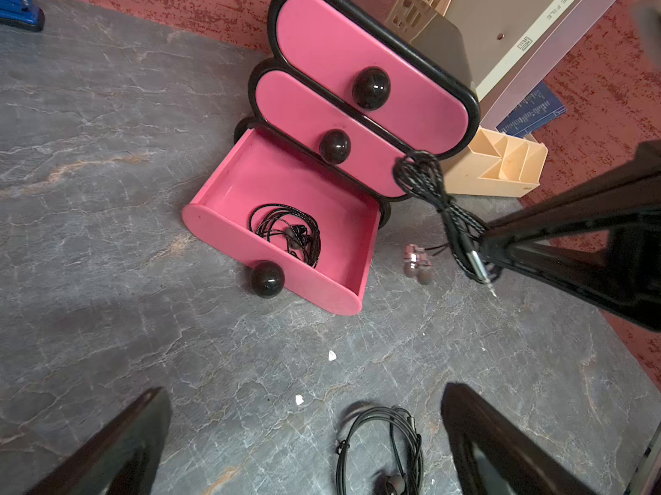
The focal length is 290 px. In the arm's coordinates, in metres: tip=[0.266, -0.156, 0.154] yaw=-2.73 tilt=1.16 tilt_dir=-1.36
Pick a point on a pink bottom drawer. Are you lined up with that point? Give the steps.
Pink bottom drawer: at (265, 173)
Going straight down, the gripper lands at: (218, 436)
Gap right in the image ≈ 0.006 m
Gap up in the image ≈ 0.236 m
Image right, in the arm's axes = (cos(yaw), sin(yaw)) = (cos(-2.73), sin(-2.73)) = (-0.916, -0.400)
Image up, in the arm's axes = (-sin(yaw), cos(yaw)) = (0.400, -0.916)
Move = gap right × image right + gap up × image up = 0.006 × (-0.916, -0.400) + 0.236 × (0.400, -0.916) = (0.089, -0.219) m
Target = tip + move = (0.266, -0.156) + (0.089, -0.219) = (0.355, -0.375) m
Distance to move = √(0.089² + (-0.219)²) = 0.236 m
Lined up (within 0.02 m)? 0.236 ≥ 0.02, so no
